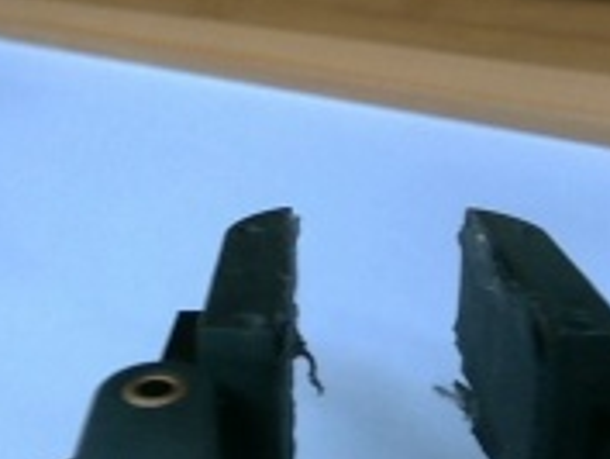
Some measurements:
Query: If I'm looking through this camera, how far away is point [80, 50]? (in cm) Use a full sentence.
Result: Relative to the camera, point [80, 50] sits at a depth of 30.1cm.
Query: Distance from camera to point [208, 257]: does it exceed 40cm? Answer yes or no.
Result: no
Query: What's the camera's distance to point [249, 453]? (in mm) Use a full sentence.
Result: The z-distance from the camera to point [249, 453] is 76mm.
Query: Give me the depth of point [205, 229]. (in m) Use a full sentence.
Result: The range from the camera to point [205, 229] is 0.223m.
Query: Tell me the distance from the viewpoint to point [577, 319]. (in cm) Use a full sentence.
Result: The camera sees point [577, 319] at a depth of 7.2cm.
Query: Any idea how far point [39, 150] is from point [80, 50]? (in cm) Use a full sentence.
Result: The segment joining point [39, 150] and point [80, 50] has a length of 5.7cm.
